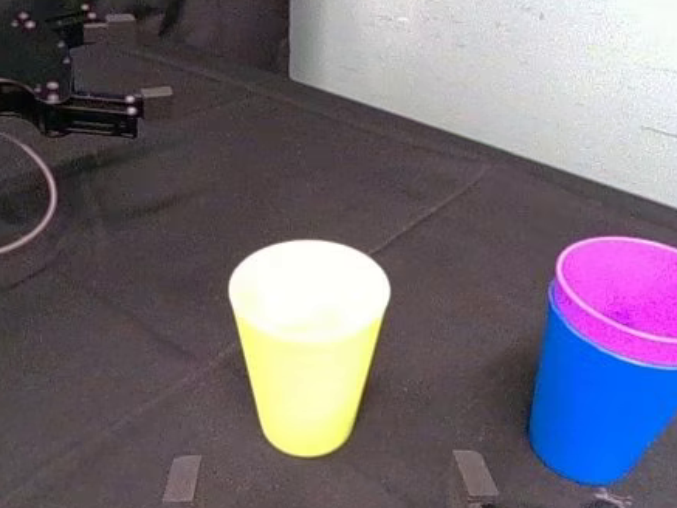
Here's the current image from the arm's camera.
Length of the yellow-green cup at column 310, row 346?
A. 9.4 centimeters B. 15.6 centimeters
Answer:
A.
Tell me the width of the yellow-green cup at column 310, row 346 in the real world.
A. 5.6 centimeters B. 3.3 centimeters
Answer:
A.
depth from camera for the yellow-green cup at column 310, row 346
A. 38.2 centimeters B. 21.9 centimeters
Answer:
B.
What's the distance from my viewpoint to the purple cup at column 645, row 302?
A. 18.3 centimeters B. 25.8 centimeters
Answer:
B.
